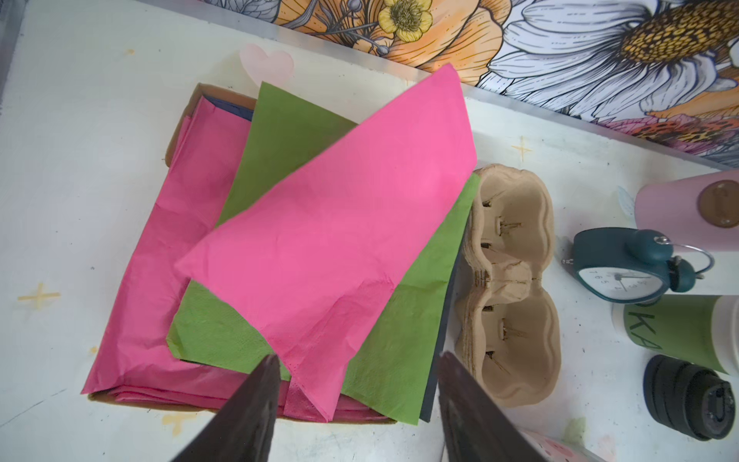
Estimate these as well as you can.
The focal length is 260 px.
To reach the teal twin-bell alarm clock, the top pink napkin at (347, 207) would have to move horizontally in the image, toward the right.
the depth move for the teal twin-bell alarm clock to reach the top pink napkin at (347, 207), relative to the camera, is closer
